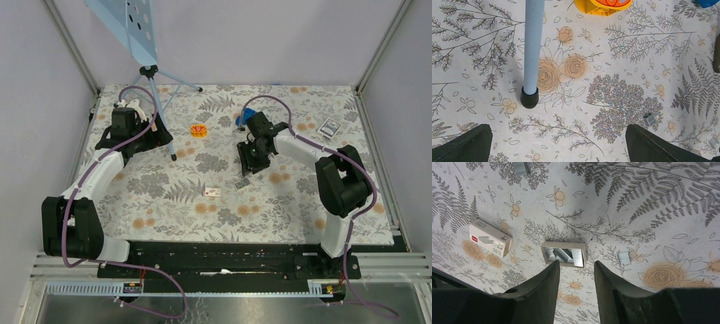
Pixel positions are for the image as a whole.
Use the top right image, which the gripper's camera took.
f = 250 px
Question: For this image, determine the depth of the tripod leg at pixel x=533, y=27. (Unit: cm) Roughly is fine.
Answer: About 19 cm.

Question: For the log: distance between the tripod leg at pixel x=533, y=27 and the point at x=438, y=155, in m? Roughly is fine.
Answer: ~0.12 m

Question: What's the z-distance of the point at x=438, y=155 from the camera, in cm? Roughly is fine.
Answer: Depth: 9 cm.

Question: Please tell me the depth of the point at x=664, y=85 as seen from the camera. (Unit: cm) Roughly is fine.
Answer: It's roughly 38 cm from the lens.

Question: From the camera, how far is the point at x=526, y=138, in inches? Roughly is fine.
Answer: Close to 11 in.

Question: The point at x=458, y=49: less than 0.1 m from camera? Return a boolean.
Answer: False

